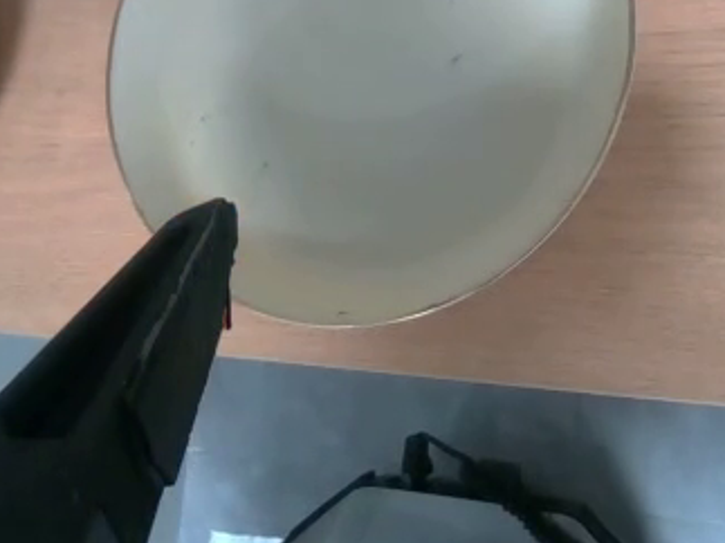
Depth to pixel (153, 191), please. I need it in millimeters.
about 214 mm
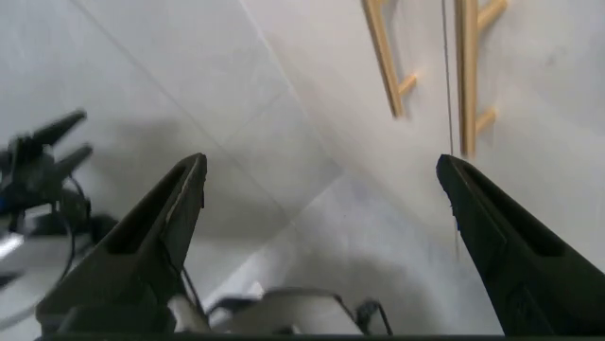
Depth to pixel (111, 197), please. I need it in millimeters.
about 626 mm
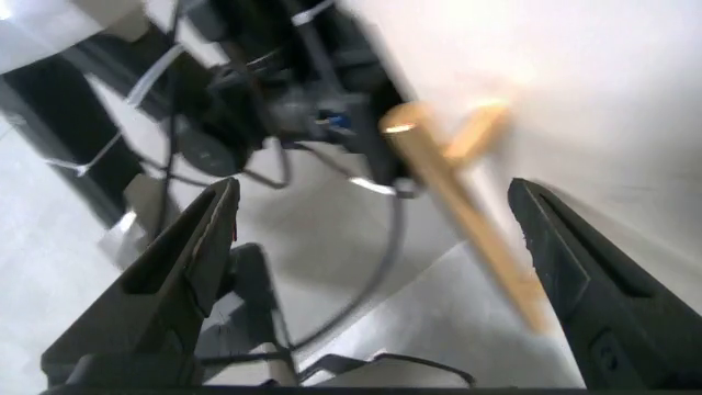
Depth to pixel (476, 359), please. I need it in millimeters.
about 686 mm
